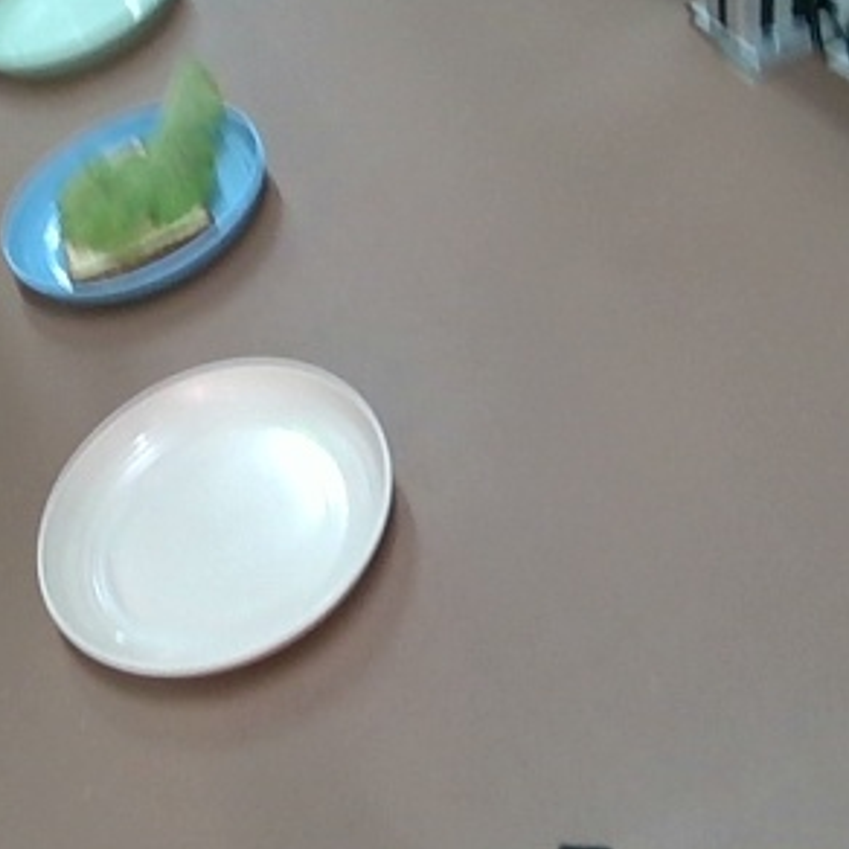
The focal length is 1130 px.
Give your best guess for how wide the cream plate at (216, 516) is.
Looks like 196 mm.
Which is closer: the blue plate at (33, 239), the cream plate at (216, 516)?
The nearer one is the cream plate.
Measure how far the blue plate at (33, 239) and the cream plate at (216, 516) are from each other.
Somewhere around 307 mm.
